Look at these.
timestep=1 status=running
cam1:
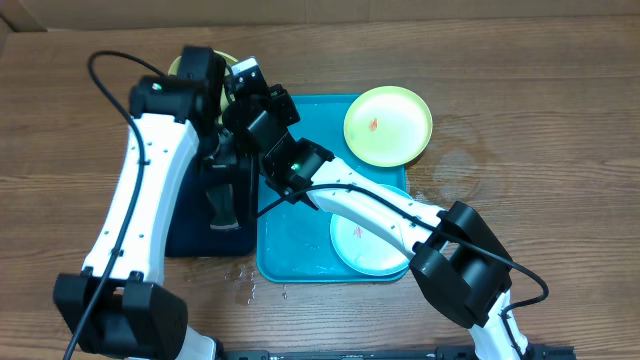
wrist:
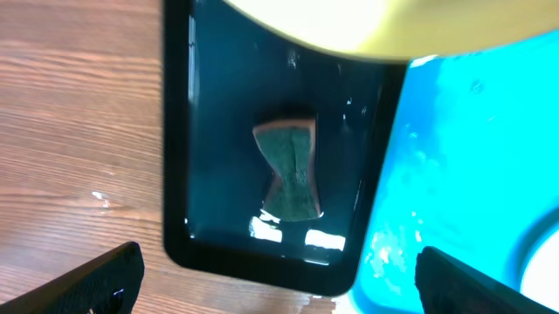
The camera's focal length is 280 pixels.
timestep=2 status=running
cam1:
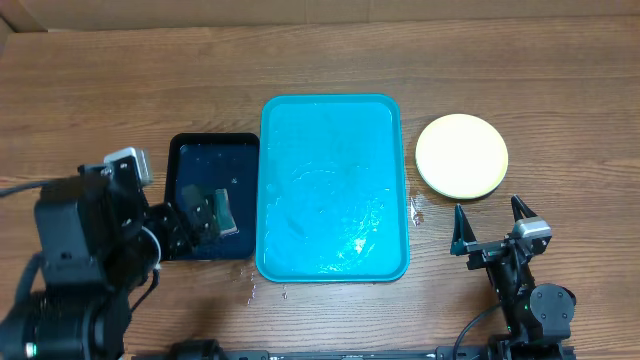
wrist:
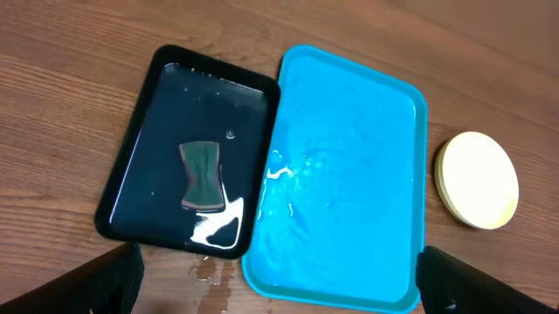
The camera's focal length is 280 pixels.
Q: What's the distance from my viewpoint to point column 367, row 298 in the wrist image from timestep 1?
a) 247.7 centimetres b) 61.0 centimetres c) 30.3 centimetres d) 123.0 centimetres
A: c
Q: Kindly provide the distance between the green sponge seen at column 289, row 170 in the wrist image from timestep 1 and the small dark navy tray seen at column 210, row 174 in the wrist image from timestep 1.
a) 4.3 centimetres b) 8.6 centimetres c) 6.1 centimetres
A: b
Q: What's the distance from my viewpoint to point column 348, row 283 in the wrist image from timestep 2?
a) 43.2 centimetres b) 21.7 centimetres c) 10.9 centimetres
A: a
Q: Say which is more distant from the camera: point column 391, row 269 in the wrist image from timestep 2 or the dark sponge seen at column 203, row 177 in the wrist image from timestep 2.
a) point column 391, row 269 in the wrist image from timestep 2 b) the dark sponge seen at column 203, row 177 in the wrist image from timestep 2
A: a
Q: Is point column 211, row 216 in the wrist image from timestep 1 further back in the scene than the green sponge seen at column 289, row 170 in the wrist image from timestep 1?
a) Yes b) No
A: a
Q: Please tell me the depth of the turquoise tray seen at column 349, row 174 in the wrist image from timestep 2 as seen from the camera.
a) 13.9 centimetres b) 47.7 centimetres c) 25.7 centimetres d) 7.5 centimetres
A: b
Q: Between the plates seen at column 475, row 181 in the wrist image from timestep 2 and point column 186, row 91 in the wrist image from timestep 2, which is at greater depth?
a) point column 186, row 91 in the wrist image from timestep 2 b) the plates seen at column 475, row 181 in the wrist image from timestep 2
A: b
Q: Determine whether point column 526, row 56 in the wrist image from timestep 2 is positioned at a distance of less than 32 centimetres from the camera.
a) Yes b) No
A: b
